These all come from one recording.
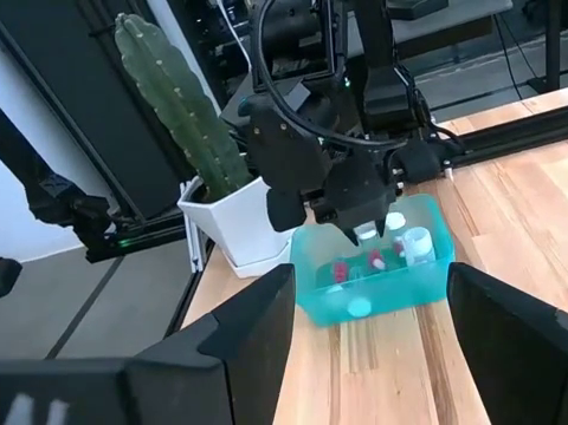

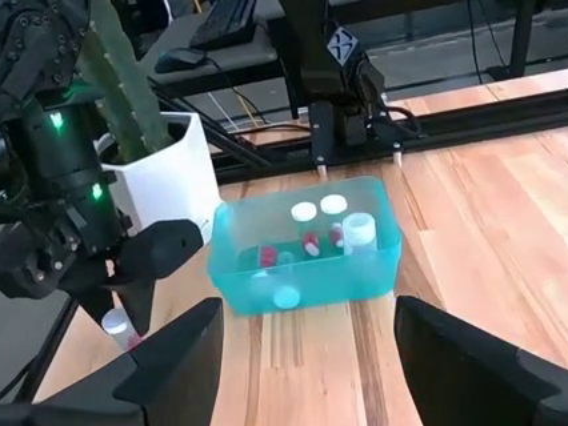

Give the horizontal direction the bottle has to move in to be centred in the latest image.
right
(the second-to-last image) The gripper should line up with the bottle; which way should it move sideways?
right
